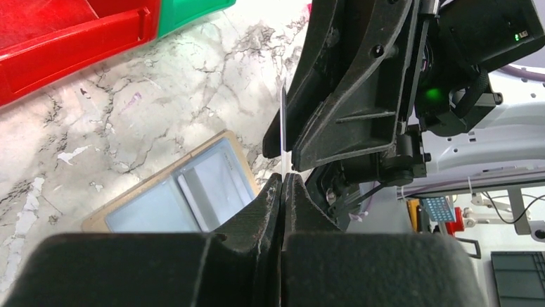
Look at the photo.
Input: if the red tray at [79, 13] stays where it is, does the gripper have to go left to line up with it?
(A) Yes (B) No
Output: A
Input: Would the fingertips end up short of the red tray at [79, 13] if the gripper moved forward exactly 200 millimeters?
(A) No (B) Yes
Output: A
